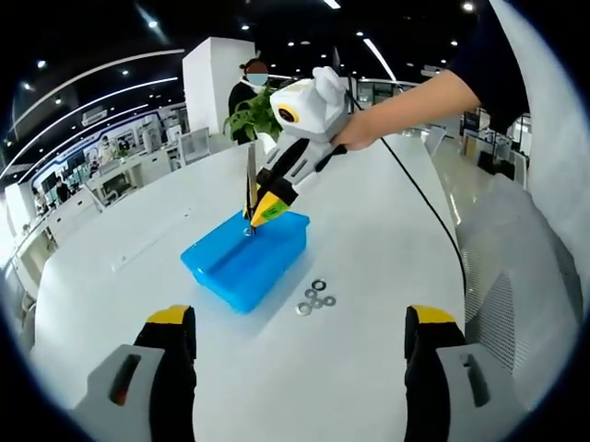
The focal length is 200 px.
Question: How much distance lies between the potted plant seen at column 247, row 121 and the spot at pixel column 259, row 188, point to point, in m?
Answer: 0.513 m.

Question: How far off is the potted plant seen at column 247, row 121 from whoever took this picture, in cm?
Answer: 61.4 cm.

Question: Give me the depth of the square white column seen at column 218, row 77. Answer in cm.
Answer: 223.4 cm.

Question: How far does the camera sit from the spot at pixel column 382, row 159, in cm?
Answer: 73.4 cm.

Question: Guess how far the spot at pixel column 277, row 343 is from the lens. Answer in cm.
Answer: 18.3 cm.

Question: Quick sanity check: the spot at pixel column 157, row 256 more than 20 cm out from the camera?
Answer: Yes.

